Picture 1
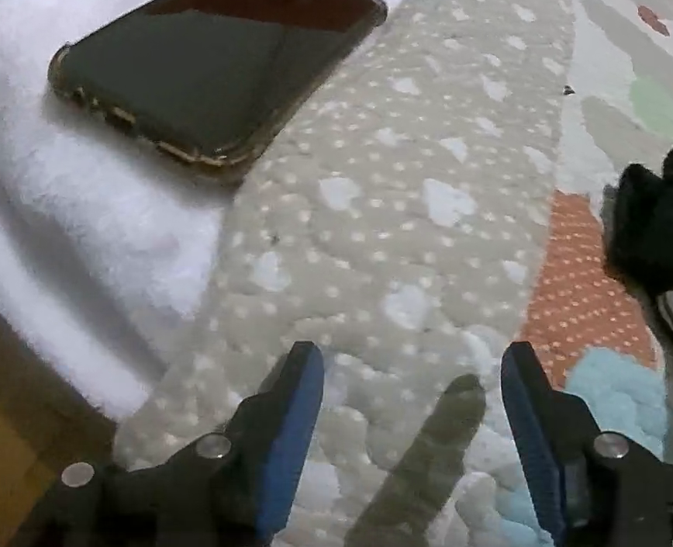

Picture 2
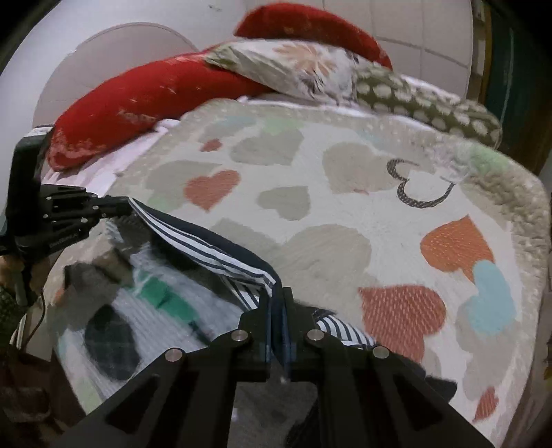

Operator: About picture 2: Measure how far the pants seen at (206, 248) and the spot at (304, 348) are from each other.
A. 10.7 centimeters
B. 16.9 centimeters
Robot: A. 10.7 centimeters
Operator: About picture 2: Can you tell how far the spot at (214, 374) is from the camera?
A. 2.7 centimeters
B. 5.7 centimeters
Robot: B. 5.7 centimeters
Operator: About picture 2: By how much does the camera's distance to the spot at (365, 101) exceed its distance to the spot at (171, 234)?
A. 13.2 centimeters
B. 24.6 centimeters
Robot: B. 24.6 centimeters
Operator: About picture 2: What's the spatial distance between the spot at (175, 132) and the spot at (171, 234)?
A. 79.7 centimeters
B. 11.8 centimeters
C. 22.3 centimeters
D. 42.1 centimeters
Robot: D. 42.1 centimeters
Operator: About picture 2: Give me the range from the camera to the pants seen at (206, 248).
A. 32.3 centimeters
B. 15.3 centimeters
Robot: B. 15.3 centimeters
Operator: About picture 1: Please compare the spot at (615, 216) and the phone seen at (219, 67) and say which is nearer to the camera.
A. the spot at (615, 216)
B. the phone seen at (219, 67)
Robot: B. the phone seen at (219, 67)
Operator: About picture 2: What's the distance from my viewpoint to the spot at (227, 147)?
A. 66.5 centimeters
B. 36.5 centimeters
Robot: B. 36.5 centimeters
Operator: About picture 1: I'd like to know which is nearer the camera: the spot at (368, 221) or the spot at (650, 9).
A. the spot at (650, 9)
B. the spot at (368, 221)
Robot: B. the spot at (368, 221)
